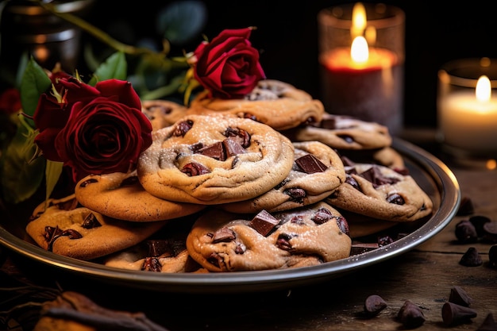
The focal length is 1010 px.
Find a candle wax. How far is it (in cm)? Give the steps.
Pixel: (364, 86)
Edges: (321, 63), (402, 106)
Size in pixels = sqrt((402 - 321)^2 + (106 - 63)^2) = 92 px
True size ≈ 7.3 cm
Depth = focal length * true size / size in pixels = 1010 * 7.3 / 92 = 80.1 cm
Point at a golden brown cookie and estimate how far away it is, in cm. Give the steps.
Pixel: (269, 238)
Edges: (186, 244), (347, 235)
Size in pixels = sqrt((347 - 186)^2 + (244 - 235)^2) = 161 px
True size ≈ 8.2 cm
Depth = focal length * true size / size in pixels = 1010 * 8.2 / 161 = 51.4 cm
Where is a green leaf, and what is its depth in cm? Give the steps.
Pixel: (32, 86)
Edges: (28, 114), (36, 62)
Size in pixels = sqrt((36 - 28)^2 + (114 - 62)^2) = 53 px
True size ≈ 3.2 cm
Depth = focal length * true size / size in pixels = 1010 * 3.2 / 53 = 61.0 cm
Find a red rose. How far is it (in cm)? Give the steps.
Pixel: (93, 127)
Edges: (35, 123), (151, 131)
Size in pixels = sqrt((151 - 35)^2 + (131 - 123)^2) = 116 px
True size ≈ 6.2 cm
Depth = focal length * true size / size in pixels = 1010 * 6.2 / 116 = 54.0 cm
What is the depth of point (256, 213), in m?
0.53
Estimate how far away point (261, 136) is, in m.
0.56
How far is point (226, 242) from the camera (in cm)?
51.2
